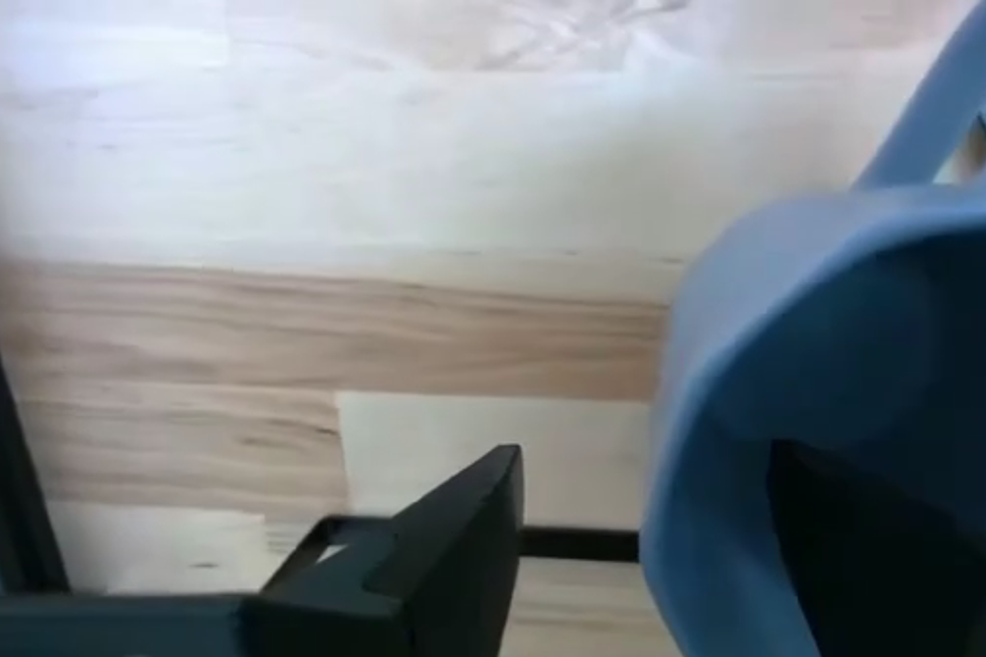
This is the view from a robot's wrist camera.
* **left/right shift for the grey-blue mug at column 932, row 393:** Right: 78mm
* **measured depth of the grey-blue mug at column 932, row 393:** 161mm
